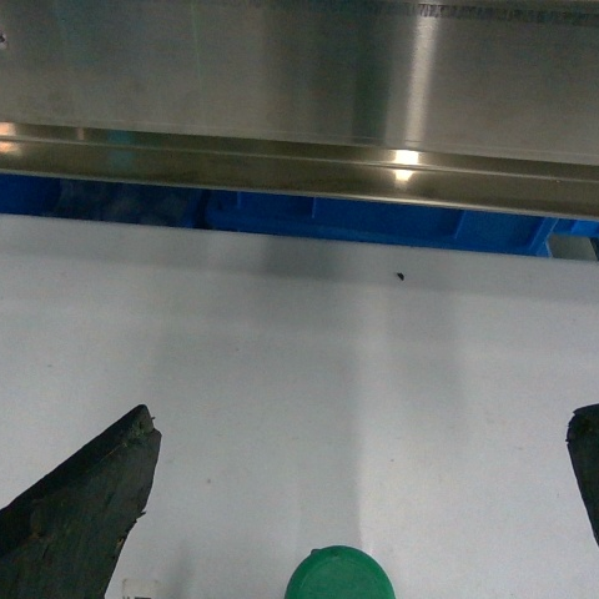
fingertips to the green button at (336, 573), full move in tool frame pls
left: 0.2 cm; down: 8.7 cm; forward: 2.2 cm
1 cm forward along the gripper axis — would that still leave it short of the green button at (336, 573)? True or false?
true
